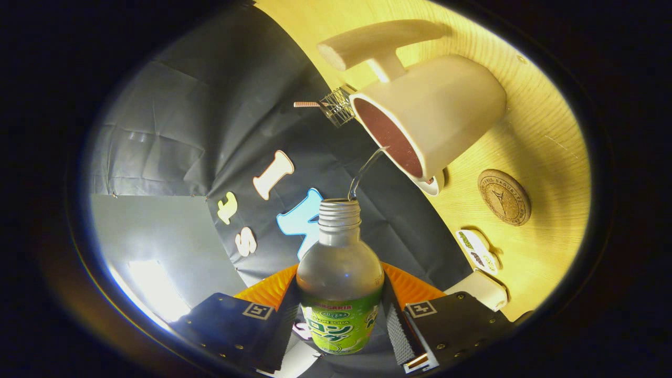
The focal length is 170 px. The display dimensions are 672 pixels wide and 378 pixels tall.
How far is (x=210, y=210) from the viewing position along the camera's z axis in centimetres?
109.4

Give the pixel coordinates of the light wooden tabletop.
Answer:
(551, 147)

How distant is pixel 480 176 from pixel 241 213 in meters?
1.107

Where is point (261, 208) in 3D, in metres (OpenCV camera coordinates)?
(-0.430, 0.079, 0.850)

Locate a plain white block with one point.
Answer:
(480, 289)

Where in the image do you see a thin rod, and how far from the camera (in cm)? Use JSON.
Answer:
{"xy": [305, 104], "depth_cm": 35.2}

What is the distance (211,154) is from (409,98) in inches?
44.79

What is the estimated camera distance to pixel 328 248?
0.104 metres

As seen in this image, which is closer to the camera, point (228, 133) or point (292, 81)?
point (292, 81)

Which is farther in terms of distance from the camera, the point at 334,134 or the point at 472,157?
the point at 334,134

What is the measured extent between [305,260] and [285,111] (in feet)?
2.863

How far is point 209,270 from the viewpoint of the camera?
3.268ft

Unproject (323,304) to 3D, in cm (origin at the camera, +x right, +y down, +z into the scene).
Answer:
(-1.2, 8.0, 8.9)

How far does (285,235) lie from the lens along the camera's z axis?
780 millimetres

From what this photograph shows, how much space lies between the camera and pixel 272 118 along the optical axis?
2.488 feet

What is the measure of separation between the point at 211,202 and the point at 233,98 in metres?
0.927

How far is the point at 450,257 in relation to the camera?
20.41 inches

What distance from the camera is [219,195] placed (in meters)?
1.036

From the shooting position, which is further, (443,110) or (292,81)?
(292,81)

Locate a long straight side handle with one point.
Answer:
[371,43]

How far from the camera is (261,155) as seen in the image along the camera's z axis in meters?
0.865
